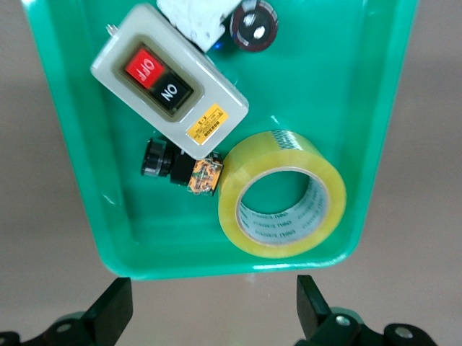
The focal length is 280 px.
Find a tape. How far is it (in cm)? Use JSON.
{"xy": [286, 233], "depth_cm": 27.0}
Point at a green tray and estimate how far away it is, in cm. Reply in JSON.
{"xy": [323, 84], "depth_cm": 24.0}
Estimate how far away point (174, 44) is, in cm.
17.4
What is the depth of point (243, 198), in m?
0.289
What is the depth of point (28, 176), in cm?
25.9
